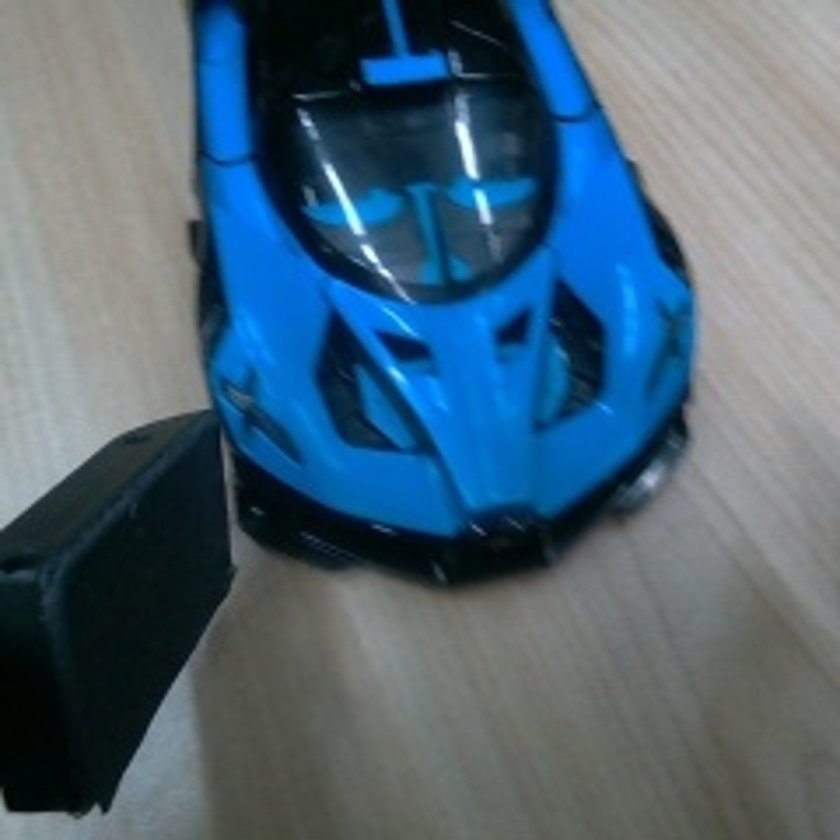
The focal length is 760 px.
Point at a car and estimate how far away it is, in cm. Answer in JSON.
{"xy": [449, 288], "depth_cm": 9.1}
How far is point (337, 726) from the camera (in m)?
0.097
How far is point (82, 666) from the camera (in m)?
0.061
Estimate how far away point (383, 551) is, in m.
0.103
